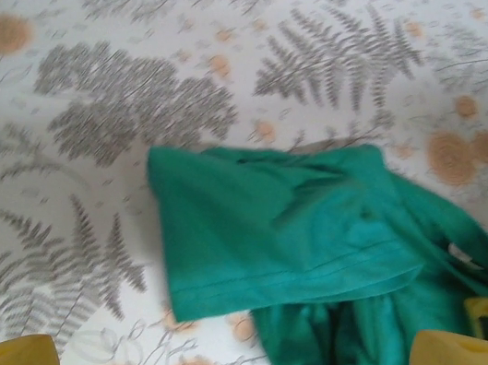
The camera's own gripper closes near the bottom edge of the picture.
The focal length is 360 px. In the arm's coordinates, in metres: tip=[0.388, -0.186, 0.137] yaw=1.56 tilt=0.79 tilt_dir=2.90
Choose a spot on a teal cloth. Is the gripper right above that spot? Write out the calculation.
Teal cloth: at (323, 243)
Spot straight below the gripper: (186, 342)
Error right in the picture ≈ 0.068 m
Error up in the picture ≈ 0.051 m
Picture right, in the arm's axes = (cos(yaw), sin(yaw)) = (cos(1.56), sin(1.56)) = (0.011, 1.000)
Picture up, in the arm's axes = (-sin(yaw), cos(yaw)) = (-1.000, 0.011)
Move = error right × picture right + error up × picture up = 0.068 × (0.011, 1.000) + 0.051 × (-1.000, 0.011) = (-0.050, 0.069) m
New position = tip + move = (0.388, -0.186) + (-0.050, 0.069) = (0.338, -0.117) m
Distance to move = √((-0.050)² + 0.069²) = 0.085 m
Lined up (within 0.02 m)? 0.085 ≥ 0.02, so no
